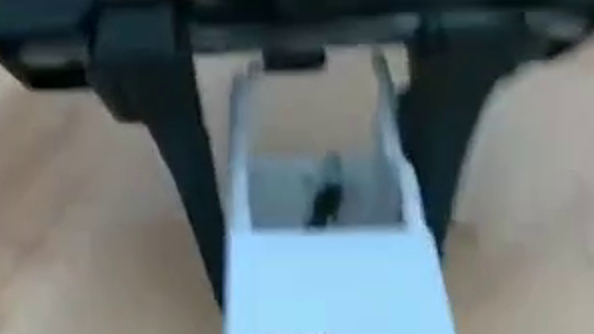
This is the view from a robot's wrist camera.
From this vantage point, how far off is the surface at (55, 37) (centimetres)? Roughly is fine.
The depth is 17 centimetres.
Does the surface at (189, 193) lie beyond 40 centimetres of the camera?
No.
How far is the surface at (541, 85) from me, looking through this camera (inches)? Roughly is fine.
Looks like 11 inches.
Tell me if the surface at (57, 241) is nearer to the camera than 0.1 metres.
No.
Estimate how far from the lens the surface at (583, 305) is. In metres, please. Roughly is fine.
The depth is 0.21 metres.
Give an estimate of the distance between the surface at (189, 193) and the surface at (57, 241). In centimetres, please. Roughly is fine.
It comes to 7 centimetres.
